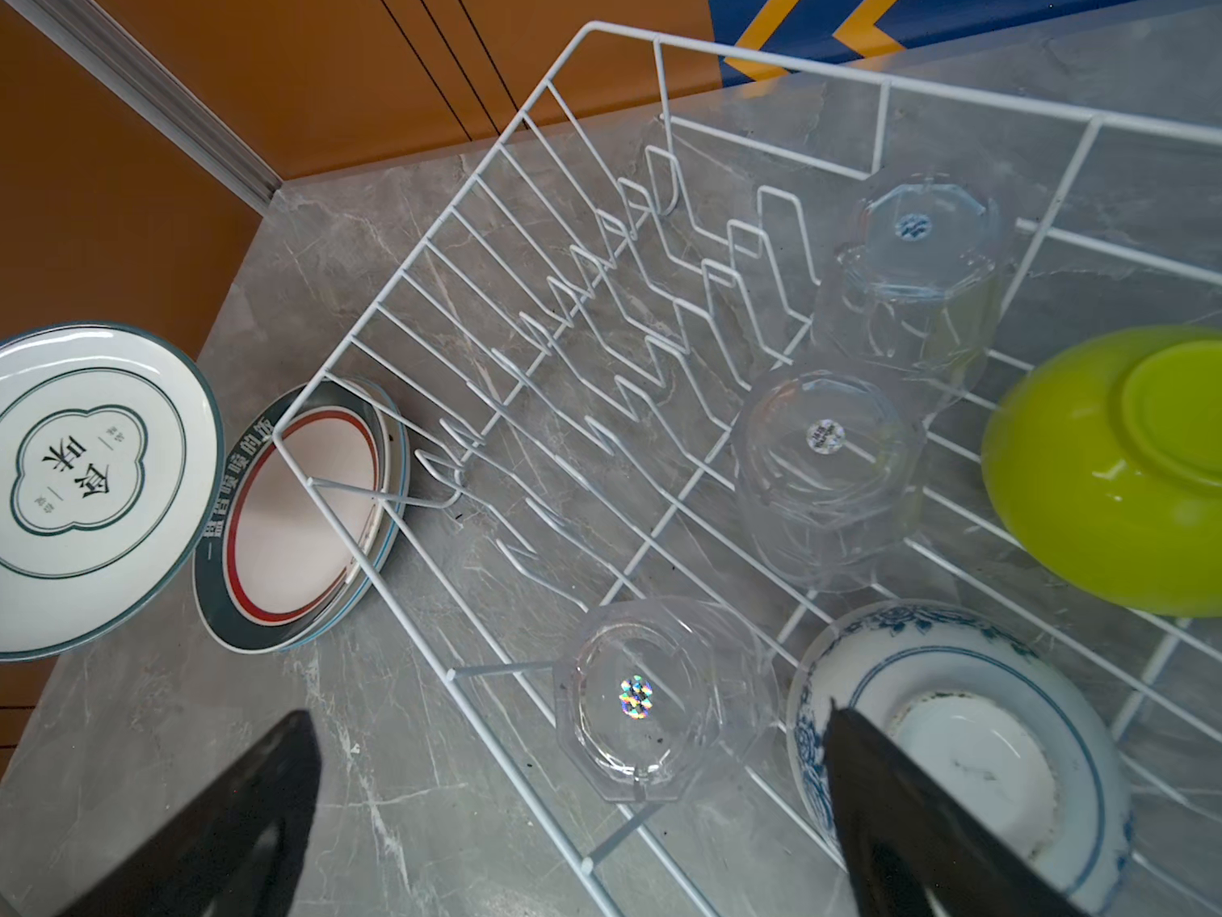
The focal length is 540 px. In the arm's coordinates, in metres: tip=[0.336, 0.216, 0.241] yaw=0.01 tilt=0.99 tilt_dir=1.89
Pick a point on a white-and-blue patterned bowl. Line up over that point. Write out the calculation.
White-and-blue patterned bowl: at (978, 709)
Where the gripper would land: (702, 724)
Offset right in the picture: about 0.087 m
Offset up in the picture: about 0.003 m
Picture right, in the arm's axes = (cos(yaw), sin(yaw)) = (cos(0.01), sin(0.01)) = (1.000, 0.010)
Picture up, in the arm's axes = (-sin(yaw), cos(yaw)) = (-0.010, 1.000)
Move = offset right * picture right + offset up * picture up = 0.087 * (1.000, 0.010) + 0.003 * (-0.010, 1.000) = (0.087, 0.004) m
Goal = tip + move = (0.336, 0.216) + (0.087, 0.004) = (0.423, 0.220) m
Distance to move = sqrt(0.087^2 + 0.004^2) = 0.087 m
Lined up before the move (within 0.02 m)? 0.087 >= 0.02, so no
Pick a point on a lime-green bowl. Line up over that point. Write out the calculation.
Lime-green bowl: at (1172, 453)
Where the gripper would land: (702, 724)
Offset right in the picture: about 0.165 m
Offset up in the picture: about 0.077 m
Picture right, in the arm's axes = (cos(yaw), sin(yaw)) = (cos(0.01), sin(0.01)) = (1.000, 0.010)
Picture up, in the arm's axes = (-sin(yaw), cos(yaw)) = (-0.010, 1.000)
Move = offset right * picture right + offset up * picture up = 0.165 * (1.000, 0.010) + 0.077 * (-0.010, 1.000) = (0.164, 0.079) m
Goal = tip + move = (0.336, 0.216) + (0.164, 0.079) = (0.500, 0.295) m
Distance to move = sqrt(0.164^2 + 0.079^2) = 0.182 m
Lined up before the move (within 0.02 m)? 0.182 >= 0.02, so no
